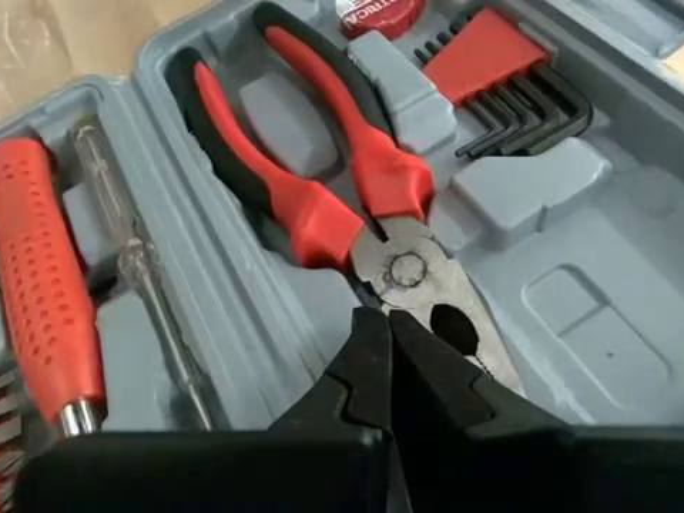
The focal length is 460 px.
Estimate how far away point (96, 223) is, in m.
0.135
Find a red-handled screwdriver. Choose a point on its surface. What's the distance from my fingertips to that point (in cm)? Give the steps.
Where the fingertips would meet: at (393, 336), depth ≈ 10.9 cm
Red-handled screwdriver: at (34, 278), depth ≈ 12.5 cm
Ahead = object depth − fingertip depth = 12.5 − 10.9 = 1.6 cm
Right of the fingertips ≈ -9.6 cm
Down from the fingertips ≈ -1.3 cm
Straight-line distance = √(ahead² + right² + down²) = √(1.6² + (-9.6)² + (-1.3)²) = 9.8 cm
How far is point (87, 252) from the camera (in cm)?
13.1
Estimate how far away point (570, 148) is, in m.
0.125
